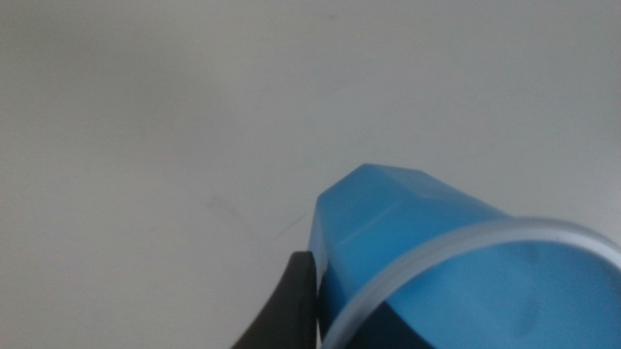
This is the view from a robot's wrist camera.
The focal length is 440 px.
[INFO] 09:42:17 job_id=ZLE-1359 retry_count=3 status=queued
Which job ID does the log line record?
ZLE-1359
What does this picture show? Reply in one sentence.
A blurry close-up shows a blue cup with a whitish rim against a plain pale surface, with dark gripper parts at the bottom edge.
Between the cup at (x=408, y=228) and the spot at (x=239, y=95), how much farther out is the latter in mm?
Approx. 30 mm
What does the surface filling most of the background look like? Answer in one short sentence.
It is a plain, pale grey surface.
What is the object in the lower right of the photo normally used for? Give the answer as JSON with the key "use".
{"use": "holding drinks"}
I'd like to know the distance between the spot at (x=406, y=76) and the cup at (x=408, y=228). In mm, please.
Approx. 80 mm
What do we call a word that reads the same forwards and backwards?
A palindrome
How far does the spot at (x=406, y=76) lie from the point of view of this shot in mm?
Approx. 220 mm
